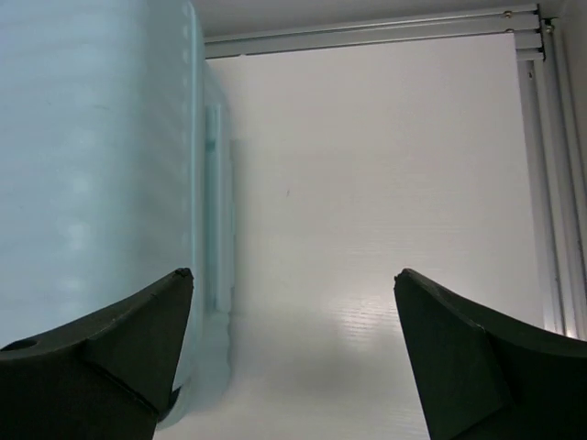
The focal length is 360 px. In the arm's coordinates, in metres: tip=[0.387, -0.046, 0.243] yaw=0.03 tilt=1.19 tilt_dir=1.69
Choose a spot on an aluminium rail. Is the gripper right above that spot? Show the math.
Aluminium rail: at (541, 183)
Where the gripper would land: (350, 319)
Error right in the picture: about 0.216 m
Error up in the picture: about 0.140 m
Picture right, in the arm's axes = (cos(yaw), sin(yaw)) = (cos(0.03), sin(0.03)) = (1.000, 0.030)
Picture up, in the arm's axes = (-sin(yaw), cos(yaw)) = (-0.030, 1.000)
Move = error right * picture right + error up * picture up = 0.216 * (1.000, 0.030) + 0.140 * (-0.030, 1.000) = (0.212, 0.146) m
Target = tip + move = (0.387, -0.046) + (0.212, 0.146) = (0.599, 0.100) m
Length of the move = sqrt(0.212^2 + 0.146^2) = 0.257 m
Lined up (within 0.02 m)? 0.257 >= 0.02, so no
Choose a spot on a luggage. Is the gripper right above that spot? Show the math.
Luggage: at (93, 165)
Where the gripper would land: (350, 319)
Error right in the picture: about -0.139 m
Error up in the picture: about 0.082 m
Picture right, in the arm's axes = (cos(yaw), sin(yaw)) = (cos(0.03), sin(0.03)) = (1.000, 0.030)
Picture up, in the arm's axes = (-sin(yaw), cos(yaw)) = (-0.030, 1.000)
Move = error right * picture right + error up * picture up = -0.139 * (1.000, 0.030) + 0.082 * (-0.030, 1.000) = (-0.141, 0.078) m
Target = tip + move = (0.387, -0.046) + (-0.141, 0.078) = (0.246, 0.032) m
Length of the move = sqrt((-0.141)^2 + 0.078^2) = 0.161 m
Lined up (within 0.02 m)? 0.161 >= 0.02, so no
